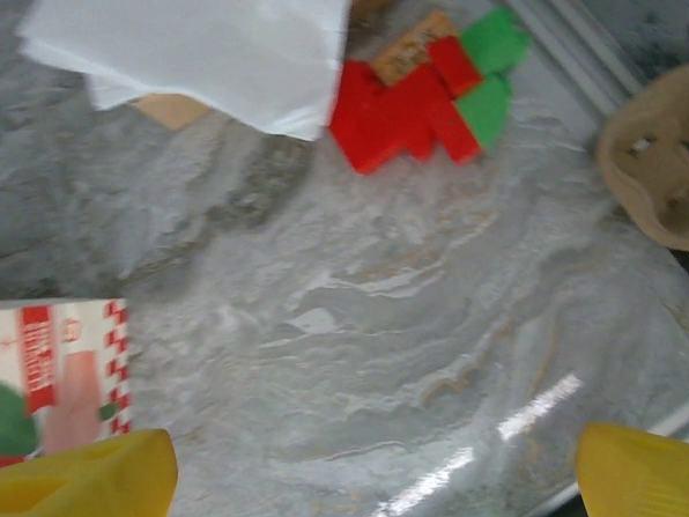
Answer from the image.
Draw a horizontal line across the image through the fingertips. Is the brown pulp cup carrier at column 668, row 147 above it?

Yes.

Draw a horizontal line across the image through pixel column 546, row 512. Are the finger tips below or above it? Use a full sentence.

The finger tips appear above pixel column 546, row 512 in the image.

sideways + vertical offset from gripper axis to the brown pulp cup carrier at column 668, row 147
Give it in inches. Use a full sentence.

To point right at the brown pulp cup carrier at column 668, row 147, I need to shift 7.9 inches to the right and 0.9 inches up.

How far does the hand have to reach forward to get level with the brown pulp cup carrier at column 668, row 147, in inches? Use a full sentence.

The forward offset of the brown pulp cup carrier at column 668, row 147 from the gripper's fingertips along the tool axis is 9.4 inches.

